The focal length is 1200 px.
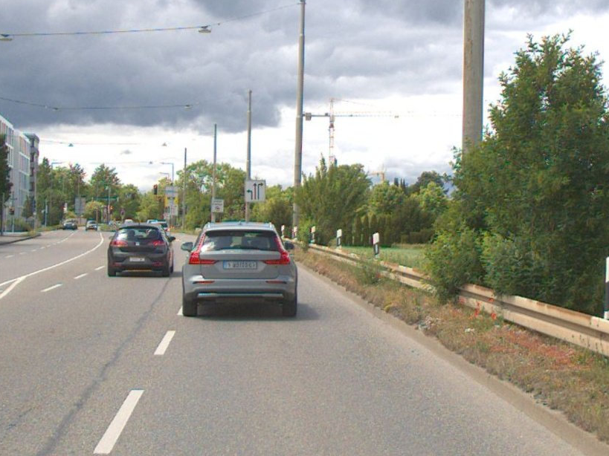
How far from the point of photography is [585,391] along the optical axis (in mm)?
9545

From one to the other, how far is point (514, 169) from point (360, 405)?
5.28 meters

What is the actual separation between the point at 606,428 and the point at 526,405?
1896 millimetres

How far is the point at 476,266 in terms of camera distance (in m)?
16.9

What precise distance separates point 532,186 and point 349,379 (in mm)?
3414

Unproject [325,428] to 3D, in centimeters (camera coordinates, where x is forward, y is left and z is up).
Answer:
(905, -16, -144)

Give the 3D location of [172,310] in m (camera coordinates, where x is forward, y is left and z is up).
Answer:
(20.79, 2.30, -1.37)

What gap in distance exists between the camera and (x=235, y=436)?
8712 millimetres

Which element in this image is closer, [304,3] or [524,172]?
[524,172]

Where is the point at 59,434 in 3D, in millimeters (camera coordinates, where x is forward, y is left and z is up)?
(8613, 1762, -1417)

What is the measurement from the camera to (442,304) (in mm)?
17392

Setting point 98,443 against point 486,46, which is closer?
point 98,443

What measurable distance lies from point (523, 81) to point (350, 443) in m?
6.57

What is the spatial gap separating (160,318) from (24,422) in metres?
10.1

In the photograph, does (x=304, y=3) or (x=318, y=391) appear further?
(x=304, y=3)

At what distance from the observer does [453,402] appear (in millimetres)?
10364

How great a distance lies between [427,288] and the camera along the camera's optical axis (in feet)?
66.1

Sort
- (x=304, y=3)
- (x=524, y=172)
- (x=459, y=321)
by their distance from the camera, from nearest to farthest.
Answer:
(x=524, y=172), (x=459, y=321), (x=304, y=3)

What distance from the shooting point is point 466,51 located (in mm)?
17576

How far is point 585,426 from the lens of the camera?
27.9ft

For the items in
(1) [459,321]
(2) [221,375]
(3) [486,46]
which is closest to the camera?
(2) [221,375]

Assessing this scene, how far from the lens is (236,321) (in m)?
18.6

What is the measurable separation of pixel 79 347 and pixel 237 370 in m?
2.97
